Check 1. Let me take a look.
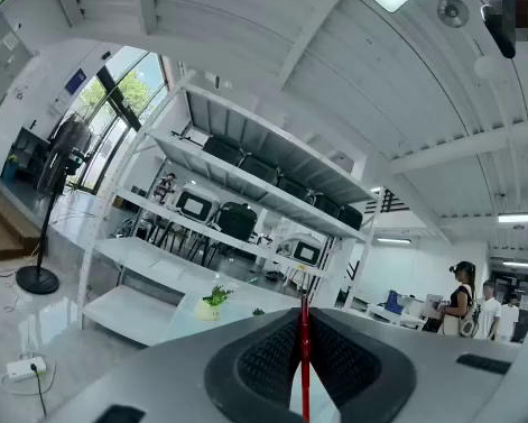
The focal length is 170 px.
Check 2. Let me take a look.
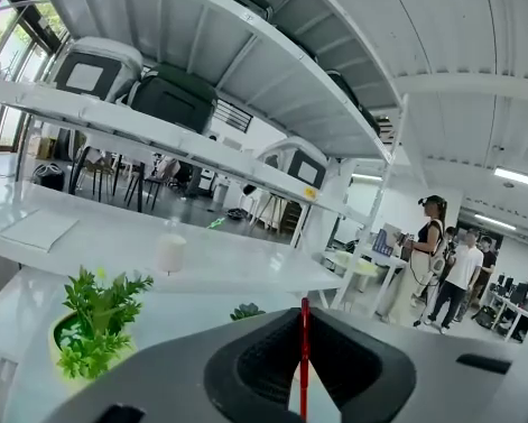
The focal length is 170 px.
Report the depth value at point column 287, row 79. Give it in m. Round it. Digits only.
0.6
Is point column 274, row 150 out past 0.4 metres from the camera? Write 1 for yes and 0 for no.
1
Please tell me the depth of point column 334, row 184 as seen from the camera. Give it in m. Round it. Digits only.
1.3
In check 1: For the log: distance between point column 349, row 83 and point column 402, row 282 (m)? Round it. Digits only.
5.0
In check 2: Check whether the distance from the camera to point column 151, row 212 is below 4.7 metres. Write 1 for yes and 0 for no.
1
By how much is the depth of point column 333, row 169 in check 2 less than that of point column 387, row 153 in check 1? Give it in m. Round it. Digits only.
0.7
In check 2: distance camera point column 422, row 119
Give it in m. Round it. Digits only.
1.7
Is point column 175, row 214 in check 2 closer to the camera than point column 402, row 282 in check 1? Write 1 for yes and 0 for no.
1
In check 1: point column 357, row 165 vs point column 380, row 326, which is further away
point column 357, row 165
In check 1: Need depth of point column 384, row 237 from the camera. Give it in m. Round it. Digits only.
4.4
